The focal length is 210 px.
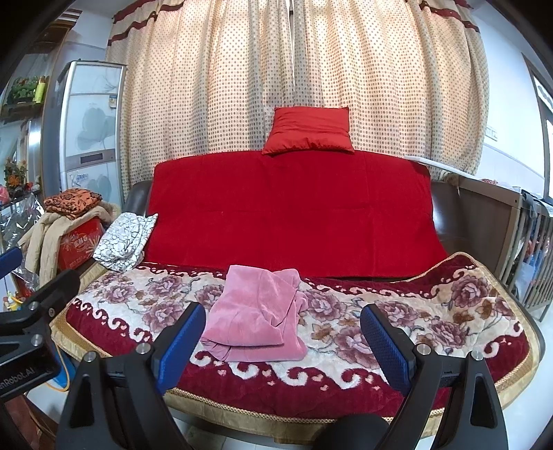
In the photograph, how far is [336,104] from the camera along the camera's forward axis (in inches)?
39.09

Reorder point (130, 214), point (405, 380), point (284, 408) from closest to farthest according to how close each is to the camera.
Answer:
point (405, 380)
point (284, 408)
point (130, 214)

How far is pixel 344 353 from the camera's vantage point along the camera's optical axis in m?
0.402

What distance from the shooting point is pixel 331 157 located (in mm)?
830

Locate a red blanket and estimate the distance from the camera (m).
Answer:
[294,210], 0.828 m

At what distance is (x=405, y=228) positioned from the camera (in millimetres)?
738

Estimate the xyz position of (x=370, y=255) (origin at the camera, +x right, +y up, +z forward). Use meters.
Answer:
(0.330, -0.048, 0.728)

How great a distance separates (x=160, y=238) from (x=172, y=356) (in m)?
0.968

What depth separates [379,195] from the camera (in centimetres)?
77.4

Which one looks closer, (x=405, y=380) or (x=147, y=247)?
(x=405, y=380)

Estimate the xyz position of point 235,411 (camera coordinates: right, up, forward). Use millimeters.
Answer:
(-88, -333, 316)

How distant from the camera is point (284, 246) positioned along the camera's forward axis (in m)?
0.805

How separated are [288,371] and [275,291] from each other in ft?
0.613

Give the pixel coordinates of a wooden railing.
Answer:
(528,249)

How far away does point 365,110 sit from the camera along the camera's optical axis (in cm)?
93.7

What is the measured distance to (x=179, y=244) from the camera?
0.866m

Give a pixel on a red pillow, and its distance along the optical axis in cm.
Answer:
(309,129), 88.8 cm

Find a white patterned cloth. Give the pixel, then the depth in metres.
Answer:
(126, 242), 0.791 metres

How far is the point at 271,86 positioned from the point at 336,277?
3.487 ft

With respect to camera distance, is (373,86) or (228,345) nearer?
(228,345)

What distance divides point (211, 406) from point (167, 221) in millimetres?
845
